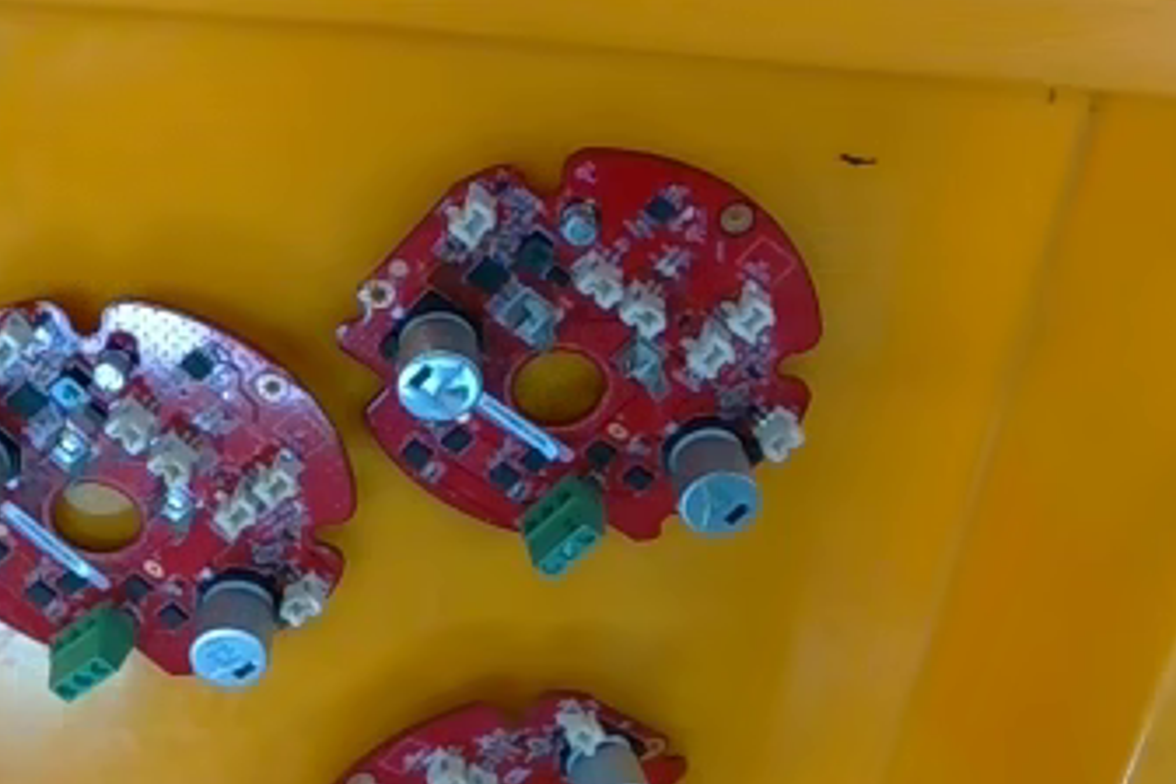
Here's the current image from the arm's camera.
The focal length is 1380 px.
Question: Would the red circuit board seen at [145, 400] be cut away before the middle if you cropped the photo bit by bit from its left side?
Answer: Yes

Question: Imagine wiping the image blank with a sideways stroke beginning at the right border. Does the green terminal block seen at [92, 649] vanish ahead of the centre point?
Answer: No

